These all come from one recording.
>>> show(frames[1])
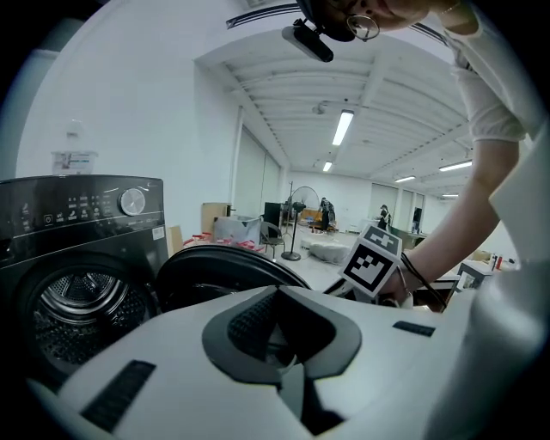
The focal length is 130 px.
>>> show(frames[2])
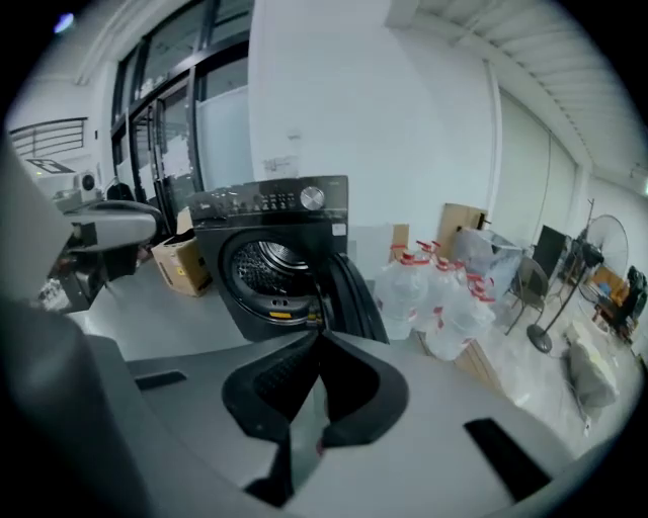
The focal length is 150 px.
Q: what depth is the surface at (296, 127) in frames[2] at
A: 3.2 ft
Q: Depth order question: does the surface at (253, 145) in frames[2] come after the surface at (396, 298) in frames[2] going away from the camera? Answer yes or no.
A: Yes
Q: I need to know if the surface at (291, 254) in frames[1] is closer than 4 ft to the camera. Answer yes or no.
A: No
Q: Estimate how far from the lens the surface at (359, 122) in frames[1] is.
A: 6.2 ft
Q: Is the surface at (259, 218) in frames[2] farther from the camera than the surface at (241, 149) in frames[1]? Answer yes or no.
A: No
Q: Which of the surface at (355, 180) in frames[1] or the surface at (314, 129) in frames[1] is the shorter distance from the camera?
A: The surface at (314, 129) in frames[1]
